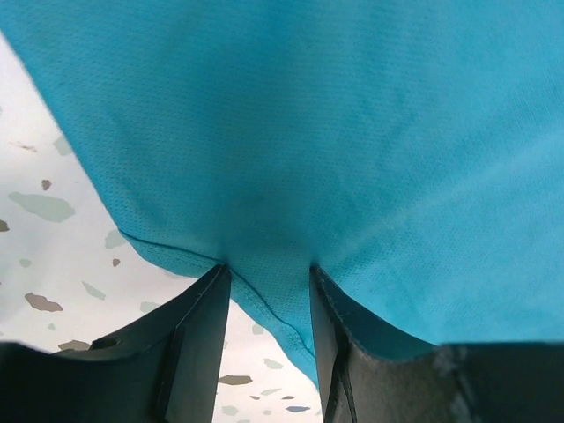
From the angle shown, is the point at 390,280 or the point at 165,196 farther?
the point at 390,280

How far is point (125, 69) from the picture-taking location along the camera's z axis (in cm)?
9.5

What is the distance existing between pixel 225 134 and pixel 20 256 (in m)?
0.111

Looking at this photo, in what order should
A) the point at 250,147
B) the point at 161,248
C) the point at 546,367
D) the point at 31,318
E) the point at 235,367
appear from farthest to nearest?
the point at 235,367, the point at 31,318, the point at 161,248, the point at 250,147, the point at 546,367

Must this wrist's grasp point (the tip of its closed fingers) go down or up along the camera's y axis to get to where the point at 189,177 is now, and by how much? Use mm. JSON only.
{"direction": "up", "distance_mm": 37}

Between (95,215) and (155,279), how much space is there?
40mm

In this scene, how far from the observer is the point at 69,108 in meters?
0.103

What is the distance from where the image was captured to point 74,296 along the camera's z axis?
0.162 m

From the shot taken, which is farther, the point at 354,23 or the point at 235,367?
the point at 235,367

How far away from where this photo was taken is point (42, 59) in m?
0.094

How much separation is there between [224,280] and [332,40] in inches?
3.48

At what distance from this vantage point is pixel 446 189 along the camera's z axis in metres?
0.120

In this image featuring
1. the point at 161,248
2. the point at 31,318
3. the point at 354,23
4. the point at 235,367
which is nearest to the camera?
the point at 354,23

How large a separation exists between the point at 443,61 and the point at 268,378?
0.193 metres

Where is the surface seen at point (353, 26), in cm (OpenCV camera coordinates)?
(1.7, -4.9, 8.9)

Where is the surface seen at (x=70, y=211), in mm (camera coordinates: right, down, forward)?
(-84, -1, 131)

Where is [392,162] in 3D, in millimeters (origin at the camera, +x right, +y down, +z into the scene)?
(35, -17, 114)

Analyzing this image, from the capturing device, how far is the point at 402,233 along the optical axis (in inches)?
5.26

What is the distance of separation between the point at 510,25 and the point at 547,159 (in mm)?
51

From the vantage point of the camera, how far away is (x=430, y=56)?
3.69 inches

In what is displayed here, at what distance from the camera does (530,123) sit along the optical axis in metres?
0.107

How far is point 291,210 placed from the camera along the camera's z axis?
12.6 cm

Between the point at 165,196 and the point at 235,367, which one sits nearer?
the point at 165,196

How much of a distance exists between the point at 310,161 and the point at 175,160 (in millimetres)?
44

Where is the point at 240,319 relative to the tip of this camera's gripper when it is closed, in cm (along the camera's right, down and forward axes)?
(-1.6, 2.9, 2.6)

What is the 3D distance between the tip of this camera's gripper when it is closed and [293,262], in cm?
1.3

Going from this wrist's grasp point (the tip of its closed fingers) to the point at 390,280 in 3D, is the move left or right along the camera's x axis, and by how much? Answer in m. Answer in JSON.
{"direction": "right", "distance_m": 0.054}
